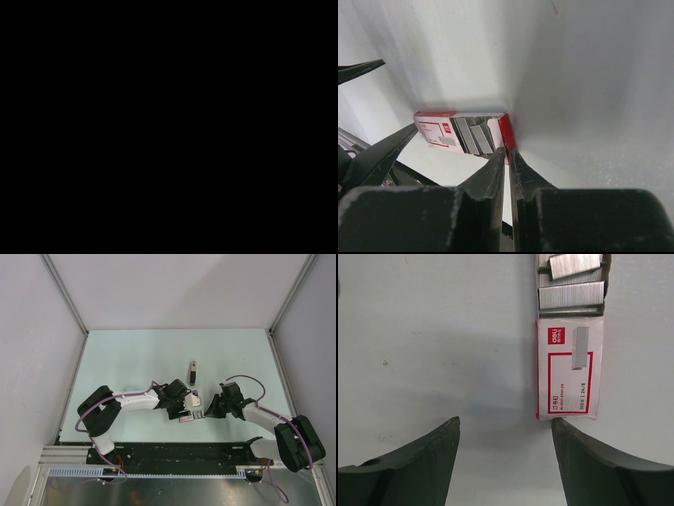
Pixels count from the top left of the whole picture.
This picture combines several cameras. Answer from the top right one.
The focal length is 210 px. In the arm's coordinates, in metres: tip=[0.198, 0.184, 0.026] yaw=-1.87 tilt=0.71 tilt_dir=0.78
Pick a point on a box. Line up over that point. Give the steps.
Box: pixel (437, 128)
Spot straight below the gripper: (506, 150)
Offset right in the image: about -0.079 m
Offset up in the image: about -0.011 m, ignoring height (the point only appears above the landing spot because of the viewpoint)
Image right, in the arm's axes = (cos(yaw), sin(yaw)) = (cos(-1.87), sin(-1.87)) = (-0.295, -0.956)
Image up, in the arm's axes = (-sin(yaw), cos(yaw)) = (0.956, -0.295)
Move = offset right * image right + offset up * image up = -0.079 * (-0.295, -0.956) + (-0.011) * (0.956, -0.295) = (0.013, 0.079) m
Goal = tip + move = (0.198, 0.184) + (0.013, 0.079) = (0.211, 0.263) m
Length of the move = sqrt(0.013^2 + 0.079^2) = 0.080 m
Lined up before the move (within 0.02 m)? 0.080 >= 0.02, so no
